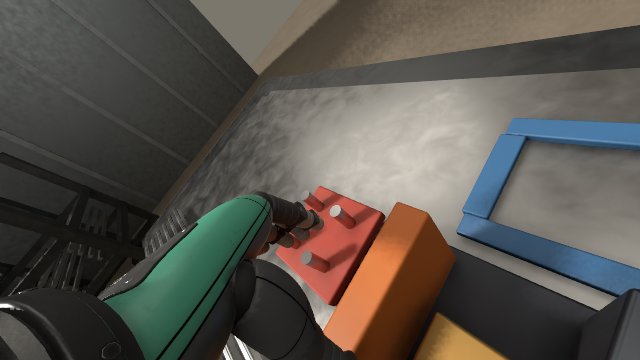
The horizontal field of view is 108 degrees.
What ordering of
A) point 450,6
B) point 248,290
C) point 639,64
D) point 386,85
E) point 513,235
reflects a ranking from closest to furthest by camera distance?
point 248,290
point 513,235
point 639,64
point 386,85
point 450,6

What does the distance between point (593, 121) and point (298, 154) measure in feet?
1.686

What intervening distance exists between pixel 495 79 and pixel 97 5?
4039 mm

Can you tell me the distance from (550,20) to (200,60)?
3.774m

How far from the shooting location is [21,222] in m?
1.419

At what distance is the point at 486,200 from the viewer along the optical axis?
30.0 cm

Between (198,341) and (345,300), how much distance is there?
0.140 meters

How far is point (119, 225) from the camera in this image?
2.099 metres

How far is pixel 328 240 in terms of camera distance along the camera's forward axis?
0.398 m

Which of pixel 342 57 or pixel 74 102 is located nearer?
pixel 342 57

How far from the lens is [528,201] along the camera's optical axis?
28.4cm

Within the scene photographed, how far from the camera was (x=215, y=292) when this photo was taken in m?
0.075

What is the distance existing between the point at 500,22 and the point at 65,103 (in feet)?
13.932

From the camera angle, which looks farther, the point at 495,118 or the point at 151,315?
the point at 495,118

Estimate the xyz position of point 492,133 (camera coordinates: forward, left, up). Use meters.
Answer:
(0.353, -0.259, 0.070)

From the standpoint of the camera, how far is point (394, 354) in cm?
21.2

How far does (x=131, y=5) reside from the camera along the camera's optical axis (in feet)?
9.298

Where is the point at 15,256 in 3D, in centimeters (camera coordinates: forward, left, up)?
(274.9, 355.5, -89.3)

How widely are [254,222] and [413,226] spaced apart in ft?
0.420

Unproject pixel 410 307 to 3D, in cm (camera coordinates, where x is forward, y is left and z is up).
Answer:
(20.8, -8.0, -11.3)

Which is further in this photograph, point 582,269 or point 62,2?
point 62,2

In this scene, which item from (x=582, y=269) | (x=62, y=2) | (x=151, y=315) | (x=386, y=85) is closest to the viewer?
(x=151, y=315)

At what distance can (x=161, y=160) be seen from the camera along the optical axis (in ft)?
11.218
